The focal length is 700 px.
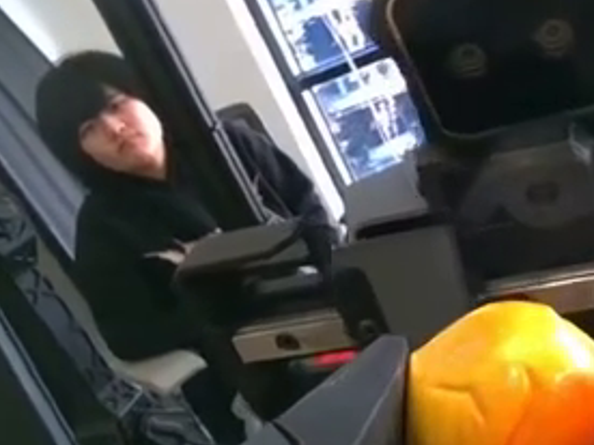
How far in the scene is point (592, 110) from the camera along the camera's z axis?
0.466ft

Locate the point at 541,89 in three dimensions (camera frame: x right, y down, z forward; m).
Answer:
(0.052, -0.029, 0.142)

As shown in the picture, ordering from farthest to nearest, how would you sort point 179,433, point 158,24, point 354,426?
point 179,433
point 158,24
point 354,426

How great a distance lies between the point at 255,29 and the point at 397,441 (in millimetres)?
3585

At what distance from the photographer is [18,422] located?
9.315 feet

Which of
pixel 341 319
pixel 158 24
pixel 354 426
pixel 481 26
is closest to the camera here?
pixel 354 426

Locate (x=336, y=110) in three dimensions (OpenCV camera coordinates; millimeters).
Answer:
(220, -573, 3626)

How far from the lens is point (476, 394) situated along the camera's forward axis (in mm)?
86

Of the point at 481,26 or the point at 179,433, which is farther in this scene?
the point at 179,433

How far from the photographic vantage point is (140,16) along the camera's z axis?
584mm

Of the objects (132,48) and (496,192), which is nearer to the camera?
(496,192)

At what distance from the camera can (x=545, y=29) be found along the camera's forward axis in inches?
5.27

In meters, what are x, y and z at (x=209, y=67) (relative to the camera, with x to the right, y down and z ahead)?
(-0.384, -0.729, 3.460)

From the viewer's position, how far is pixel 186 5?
3379 millimetres

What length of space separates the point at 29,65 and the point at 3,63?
0.559 ft

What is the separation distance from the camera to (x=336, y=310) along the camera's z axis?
162mm

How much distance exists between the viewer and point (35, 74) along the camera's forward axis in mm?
3119

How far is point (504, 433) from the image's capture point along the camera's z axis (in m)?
0.083

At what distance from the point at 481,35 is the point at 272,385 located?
0.103 meters

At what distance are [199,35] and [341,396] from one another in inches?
137.05

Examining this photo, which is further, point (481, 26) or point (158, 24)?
point (158, 24)

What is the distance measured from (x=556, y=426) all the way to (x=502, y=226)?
0.076 metres

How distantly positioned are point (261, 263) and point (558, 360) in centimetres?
10.9
